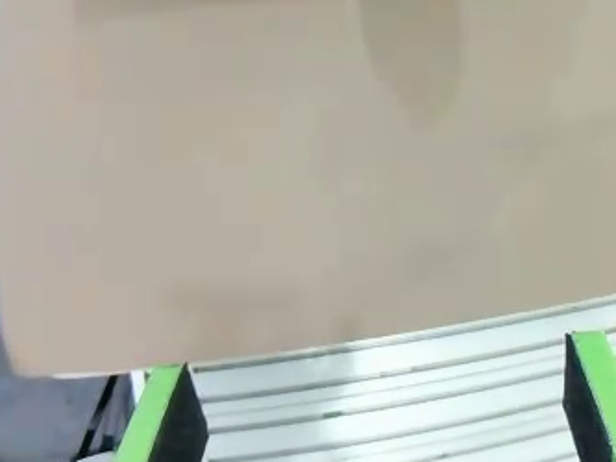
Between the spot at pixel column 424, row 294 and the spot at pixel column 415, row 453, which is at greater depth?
The spot at pixel column 415, row 453 is deeper.

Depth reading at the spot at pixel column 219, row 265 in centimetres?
50 centimetres from the camera.

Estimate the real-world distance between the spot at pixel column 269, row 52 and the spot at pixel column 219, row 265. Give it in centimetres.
The distance is about 17 centimetres.

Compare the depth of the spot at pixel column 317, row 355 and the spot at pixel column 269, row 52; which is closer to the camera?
The spot at pixel column 269, row 52 is closest.

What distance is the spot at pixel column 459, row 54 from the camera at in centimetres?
It's 52 centimetres away.

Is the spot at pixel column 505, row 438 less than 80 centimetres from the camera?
Yep.

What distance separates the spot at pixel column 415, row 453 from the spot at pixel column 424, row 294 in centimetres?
Just about 21 centimetres.

